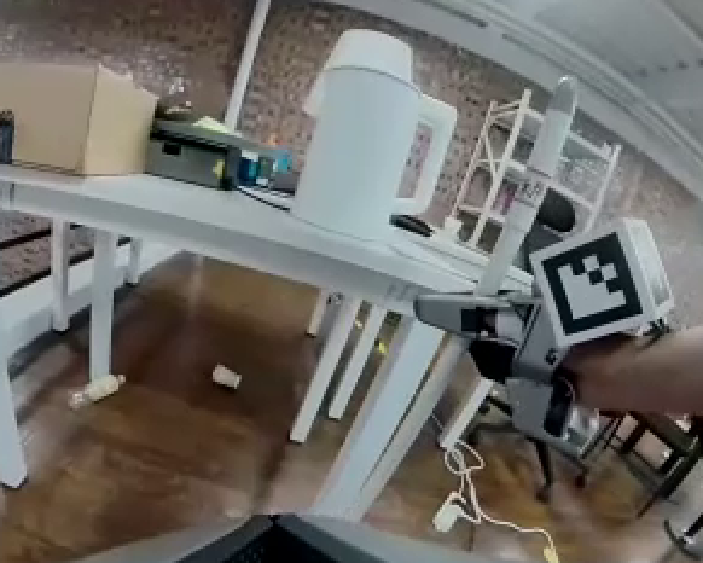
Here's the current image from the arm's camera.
The table near (218, 221) appears at a camera distance of 0.42 meters.
In the depth comparison of pixel (117, 501) and pixel (216, 93), the closer one is pixel (117, 501).
Pixel (148, 269) has a depth from the camera of 2.14 meters.
Pixel (469, 83) is more remote from the camera than pixel (535, 486) by 1.79 meters.
